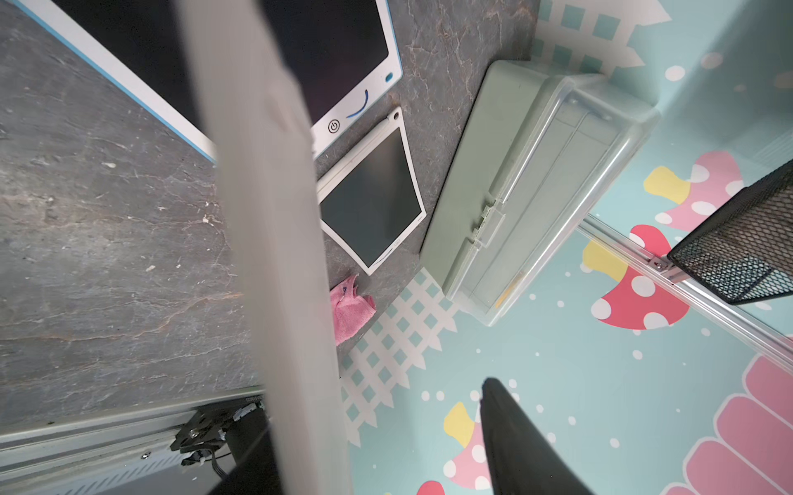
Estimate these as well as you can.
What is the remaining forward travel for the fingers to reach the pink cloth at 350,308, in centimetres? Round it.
32 cm
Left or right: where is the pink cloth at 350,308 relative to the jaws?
left
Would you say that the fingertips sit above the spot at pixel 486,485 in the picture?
yes
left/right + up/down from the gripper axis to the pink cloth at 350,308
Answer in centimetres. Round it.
left by 8 cm, down by 23 cm
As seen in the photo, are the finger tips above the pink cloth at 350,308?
no
